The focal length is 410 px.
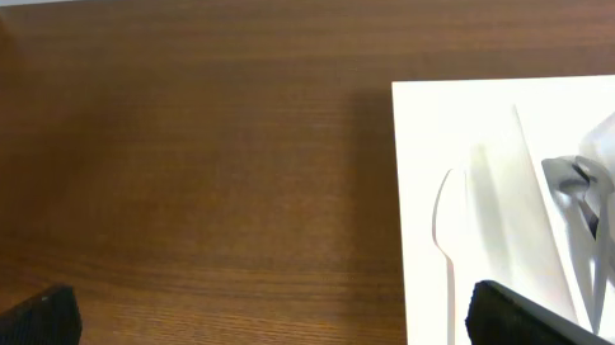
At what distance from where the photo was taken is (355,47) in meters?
0.449

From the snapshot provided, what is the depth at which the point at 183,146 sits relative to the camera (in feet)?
1.304

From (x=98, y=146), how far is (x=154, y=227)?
128 mm

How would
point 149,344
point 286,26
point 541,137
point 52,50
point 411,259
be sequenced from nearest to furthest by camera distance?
point 411,259
point 149,344
point 541,137
point 286,26
point 52,50

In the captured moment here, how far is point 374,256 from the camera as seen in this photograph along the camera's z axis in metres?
0.316

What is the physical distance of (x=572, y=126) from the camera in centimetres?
33.7

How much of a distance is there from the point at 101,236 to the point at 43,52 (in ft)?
1.058

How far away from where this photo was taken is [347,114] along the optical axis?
0.396 m

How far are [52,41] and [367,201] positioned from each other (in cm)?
48.3

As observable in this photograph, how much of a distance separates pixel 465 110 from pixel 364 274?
0.152 metres

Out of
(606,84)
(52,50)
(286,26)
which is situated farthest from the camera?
(52,50)

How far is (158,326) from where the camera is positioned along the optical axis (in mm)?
302

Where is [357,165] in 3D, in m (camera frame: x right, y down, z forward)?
(0.043, -0.006, 0.363)

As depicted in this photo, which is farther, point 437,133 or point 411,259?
point 437,133

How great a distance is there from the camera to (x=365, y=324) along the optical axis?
0.290 meters

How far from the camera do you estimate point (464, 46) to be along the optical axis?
1.414 ft

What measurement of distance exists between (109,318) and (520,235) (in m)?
0.311

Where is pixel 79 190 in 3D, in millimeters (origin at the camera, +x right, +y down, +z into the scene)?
(-219, 18, 380)

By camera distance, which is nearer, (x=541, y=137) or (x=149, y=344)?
(x=149, y=344)

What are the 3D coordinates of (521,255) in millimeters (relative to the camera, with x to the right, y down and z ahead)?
(148, 58, 299)

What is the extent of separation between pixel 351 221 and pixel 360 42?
21.8cm

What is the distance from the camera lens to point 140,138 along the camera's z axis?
41.0cm

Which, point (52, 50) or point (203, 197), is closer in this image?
point (203, 197)
